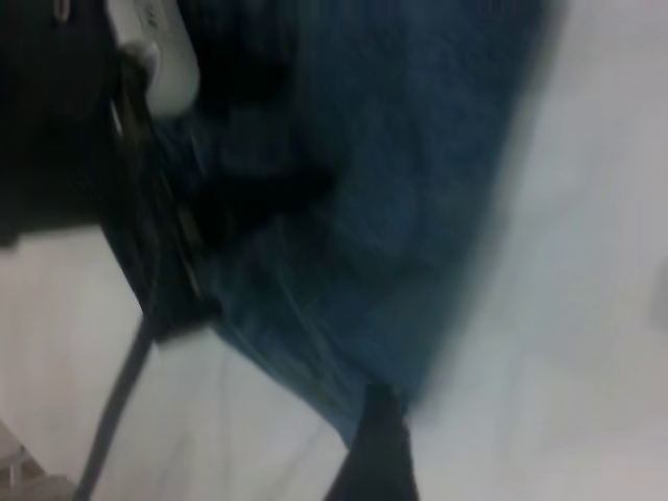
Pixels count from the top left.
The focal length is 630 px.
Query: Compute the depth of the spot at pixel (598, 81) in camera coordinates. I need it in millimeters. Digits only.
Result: 195
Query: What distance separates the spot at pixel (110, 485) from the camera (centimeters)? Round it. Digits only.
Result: 51
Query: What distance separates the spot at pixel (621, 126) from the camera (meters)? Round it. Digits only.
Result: 0.19
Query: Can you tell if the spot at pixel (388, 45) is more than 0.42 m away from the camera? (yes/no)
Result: no
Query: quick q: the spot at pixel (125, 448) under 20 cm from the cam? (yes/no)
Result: no
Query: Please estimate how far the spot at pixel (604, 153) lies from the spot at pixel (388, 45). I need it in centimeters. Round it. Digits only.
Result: 9
